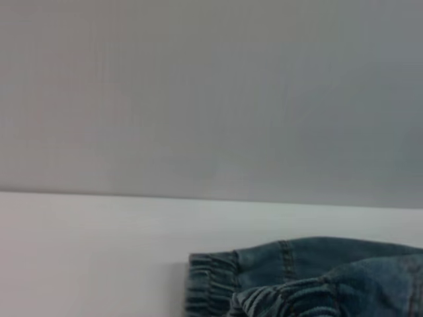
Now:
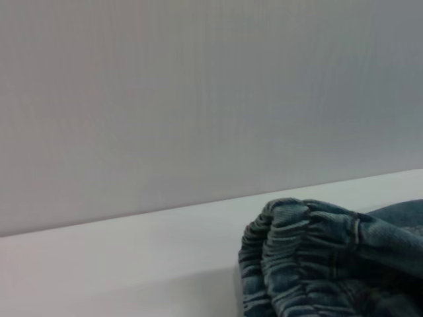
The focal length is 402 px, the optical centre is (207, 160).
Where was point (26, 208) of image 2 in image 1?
[74, 184]
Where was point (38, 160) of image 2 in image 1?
[94, 153]
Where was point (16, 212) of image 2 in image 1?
[65, 186]
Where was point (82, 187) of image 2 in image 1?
[119, 178]
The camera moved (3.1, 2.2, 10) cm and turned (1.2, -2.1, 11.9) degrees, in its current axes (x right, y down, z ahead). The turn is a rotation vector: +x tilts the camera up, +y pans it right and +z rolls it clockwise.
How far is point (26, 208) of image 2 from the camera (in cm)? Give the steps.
Match in image 1: (74, 184)
Lens distortion: small
Corrected for the turn = (74, 184) rotated by (-1.2, 2.1, -11.9) degrees = (98, 217)
Disparity in x = 98 - 26 = 72 px
Pixels from centre = 98 - 207 = -109 px
Depth = (focal length * move right - pixels from centre * move ahead) / disparity = (402 * 3.1 - (-109) * 10) / 72 = (1246.2 - (-1090)) / 72 = 2336.2 / 72 = 32.4 cm
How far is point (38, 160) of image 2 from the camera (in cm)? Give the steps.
Match in image 1: (94, 153)
Lens distortion: small
Corrected for the turn = (94, 153) rotated by (-1.2, 2.1, -11.9) degrees = (111, 183)
Disparity in x = 111 - 38 = 73 px
Pixels from centre = 111 - 207 = -96 px
Depth = (focal length * move right - pixels from centre * move ahead) / disparity = (402 * 3.1 - (-96) * 10) / 73 = (1246.2 - (-960)) / 73 = 2206.2 / 73 = 30.2 cm
